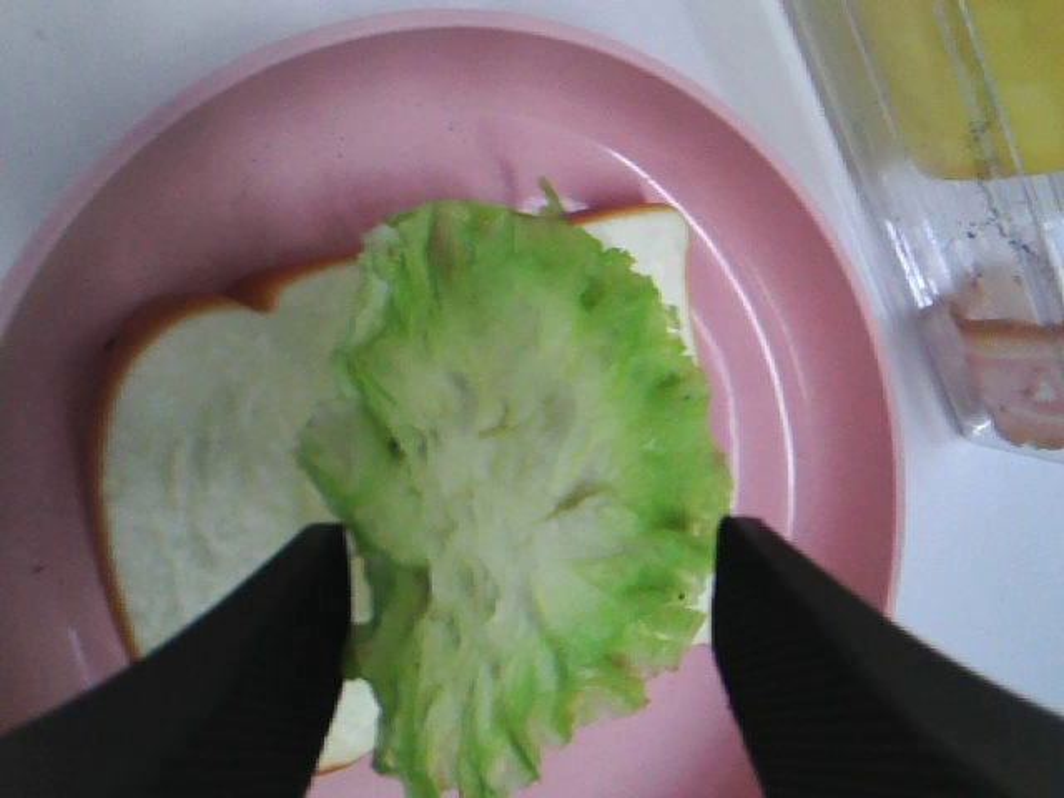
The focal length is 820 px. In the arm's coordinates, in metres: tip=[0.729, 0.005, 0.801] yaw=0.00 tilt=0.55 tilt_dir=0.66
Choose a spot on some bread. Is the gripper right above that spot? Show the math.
Bread: at (200, 482)
Spot straight below the gripper: (397, 500)
Offset right in the picture ≈ -0.040 m
Offset up in the picture ≈ 0.009 m
Picture right, in the arm's axes = (cos(yaw), sin(yaw)) = (cos(0.00), sin(0.00)) = (1.000, 0.000)
Picture up, in the arm's axes = (-sin(yaw), cos(yaw)) = (0.000, 1.000)
Move = offset right · picture right + offset up · picture up = -0.040 · (1.000, 0.000) + 0.009 · (0.000, 1.000) = (-0.040, 0.009) m
Goal = tip + move = (0.729, 0.005) + (-0.040, 0.009) = (0.689, 0.014) m
Length of the move = √((-0.040)² + 0.009²) = 0.041 m
Lined up (within 0.02 m)? 0.041 ≥ 0.02, so no
